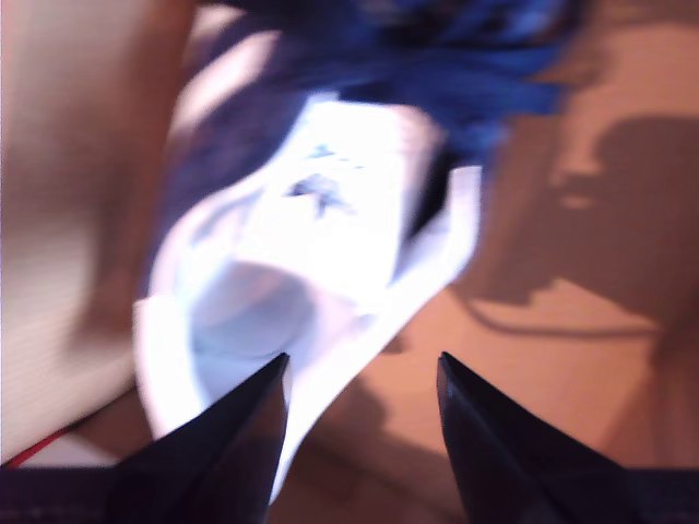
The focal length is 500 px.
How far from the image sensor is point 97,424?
205mm

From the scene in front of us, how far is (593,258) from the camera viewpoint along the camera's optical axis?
7.65 inches

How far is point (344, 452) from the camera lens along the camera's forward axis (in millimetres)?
250

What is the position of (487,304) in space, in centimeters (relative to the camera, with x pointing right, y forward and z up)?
(5.6, 21.1, -1.8)

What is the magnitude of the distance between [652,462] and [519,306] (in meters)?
0.082

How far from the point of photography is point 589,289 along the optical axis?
0.648 ft

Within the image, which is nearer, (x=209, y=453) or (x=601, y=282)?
(x=209, y=453)

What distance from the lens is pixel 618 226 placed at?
189 mm

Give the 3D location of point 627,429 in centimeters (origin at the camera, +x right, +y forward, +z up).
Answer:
(11.2, 20.7, -7.0)

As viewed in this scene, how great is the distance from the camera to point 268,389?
107mm

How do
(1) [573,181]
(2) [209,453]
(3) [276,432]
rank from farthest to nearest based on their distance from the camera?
(1) [573,181] > (3) [276,432] > (2) [209,453]

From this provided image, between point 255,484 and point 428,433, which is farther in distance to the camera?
point 428,433

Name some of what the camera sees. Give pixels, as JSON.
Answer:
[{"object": "blurred blue shoe", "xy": [328, 207]}]

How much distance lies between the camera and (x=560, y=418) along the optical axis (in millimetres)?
214

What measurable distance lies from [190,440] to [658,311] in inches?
7.04

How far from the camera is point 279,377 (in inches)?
4.47

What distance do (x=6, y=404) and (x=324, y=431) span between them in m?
0.136

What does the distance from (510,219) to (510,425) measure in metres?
0.123
